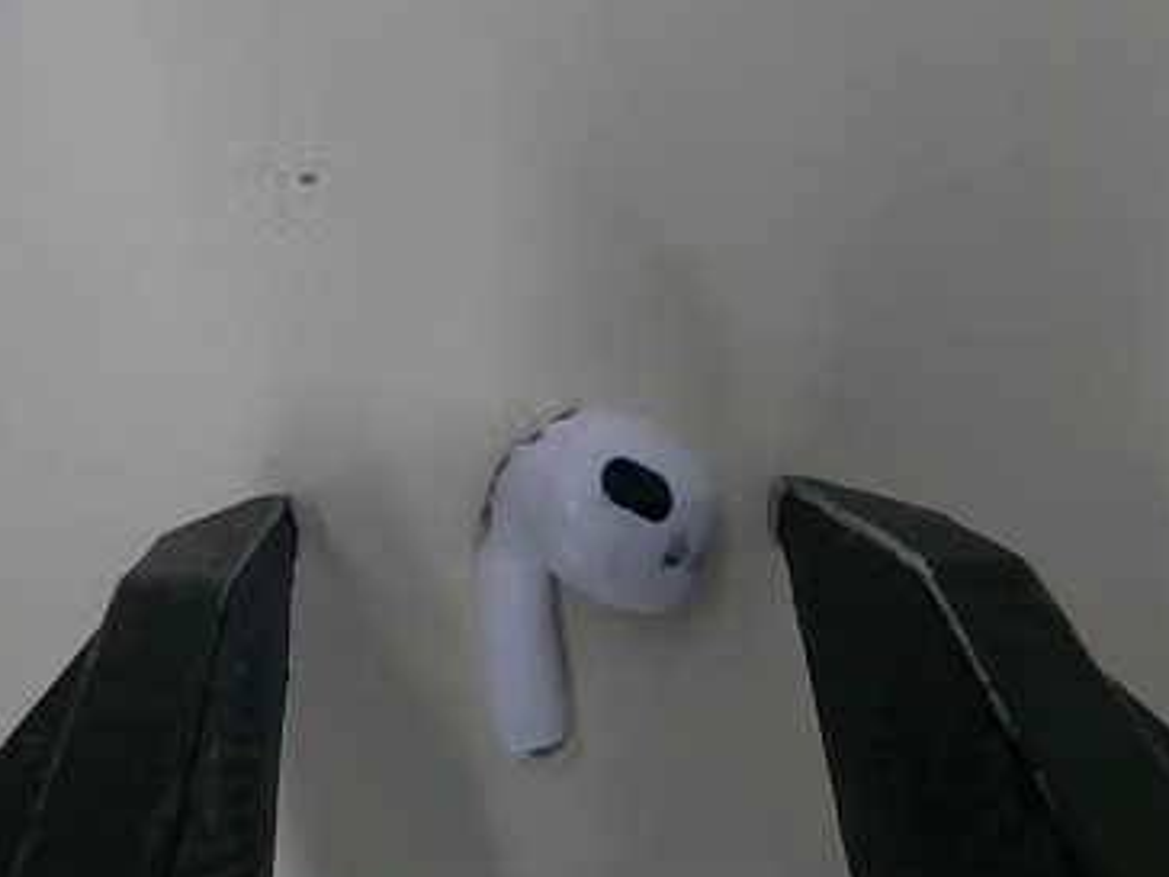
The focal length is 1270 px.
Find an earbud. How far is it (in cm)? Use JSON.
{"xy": [602, 509], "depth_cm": 10.3}
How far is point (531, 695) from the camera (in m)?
0.11
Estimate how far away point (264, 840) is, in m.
0.09
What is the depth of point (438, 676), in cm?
10.9
